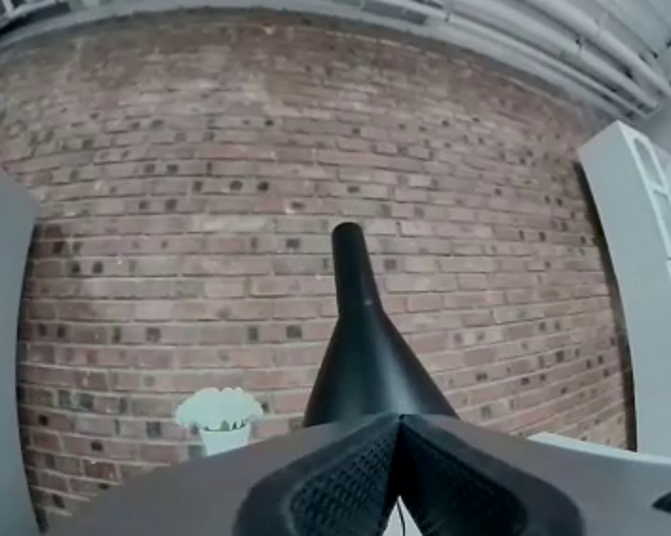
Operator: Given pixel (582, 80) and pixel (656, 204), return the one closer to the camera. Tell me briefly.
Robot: Pretty sure it's pixel (656, 204).
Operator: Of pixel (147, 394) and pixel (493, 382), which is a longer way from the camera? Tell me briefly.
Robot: My answer is pixel (493, 382).
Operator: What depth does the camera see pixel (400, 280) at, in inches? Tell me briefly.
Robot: 31.7 inches.
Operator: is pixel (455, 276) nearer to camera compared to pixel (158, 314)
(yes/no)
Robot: No.
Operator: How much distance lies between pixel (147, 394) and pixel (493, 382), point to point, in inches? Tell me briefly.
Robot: About 37.8 inches, straight-line.
